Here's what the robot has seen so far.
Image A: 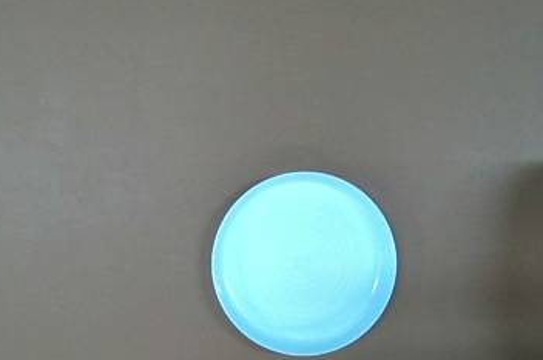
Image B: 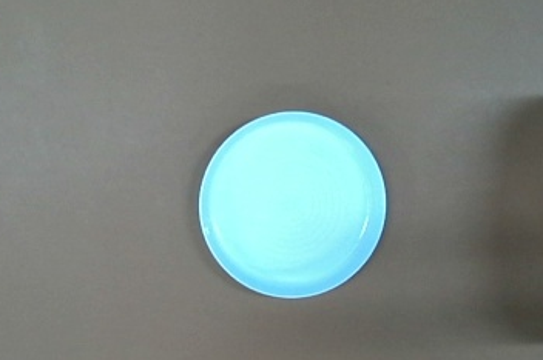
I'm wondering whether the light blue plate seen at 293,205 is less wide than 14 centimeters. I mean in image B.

No.

